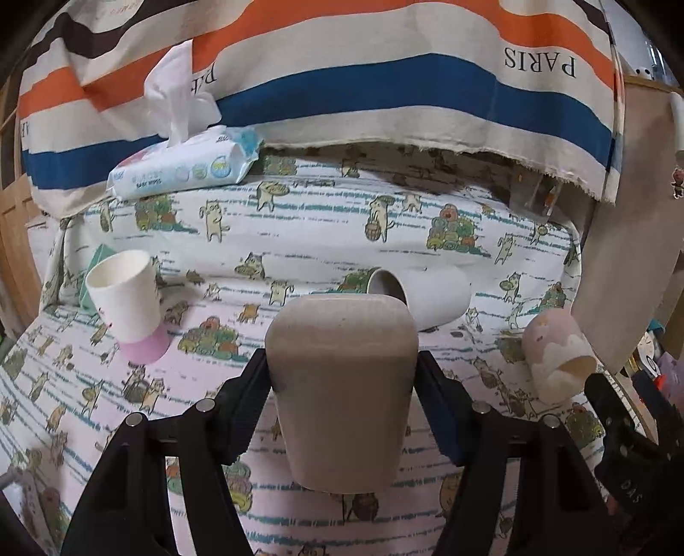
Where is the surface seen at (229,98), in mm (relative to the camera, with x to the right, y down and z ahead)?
(-154, -260, 274)

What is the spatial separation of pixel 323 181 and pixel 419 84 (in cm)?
17.1

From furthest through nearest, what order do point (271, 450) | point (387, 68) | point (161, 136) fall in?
1. point (161, 136)
2. point (387, 68)
3. point (271, 450)

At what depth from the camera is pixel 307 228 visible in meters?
0.294

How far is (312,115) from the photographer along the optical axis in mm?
285

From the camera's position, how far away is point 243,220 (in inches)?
11.13

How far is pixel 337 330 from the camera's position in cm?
9.7

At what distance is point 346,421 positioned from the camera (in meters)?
0.099

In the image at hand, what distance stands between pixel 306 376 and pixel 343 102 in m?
0.311

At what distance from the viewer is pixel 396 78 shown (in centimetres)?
22.4

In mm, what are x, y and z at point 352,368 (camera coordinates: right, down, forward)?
(4, 30, 92)

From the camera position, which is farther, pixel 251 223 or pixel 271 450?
pixel 251 223

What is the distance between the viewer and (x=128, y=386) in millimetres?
189

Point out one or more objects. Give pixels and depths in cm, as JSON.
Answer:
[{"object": "white-and-pink cup", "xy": [126, 308], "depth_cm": 18.1}, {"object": "beige cup", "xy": [342, 385], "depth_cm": 9.4}, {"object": "wipes pack", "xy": [184, 167], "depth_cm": 24.1}, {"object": "striped cloth", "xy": [385, 86], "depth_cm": 23.9}, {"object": "white cup", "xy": [428, 300], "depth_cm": 26.8}]

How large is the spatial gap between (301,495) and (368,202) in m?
0.293

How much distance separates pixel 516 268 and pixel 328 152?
358 millimetres

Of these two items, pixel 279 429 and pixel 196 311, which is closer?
pixel 279 429

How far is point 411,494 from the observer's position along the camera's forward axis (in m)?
0.146
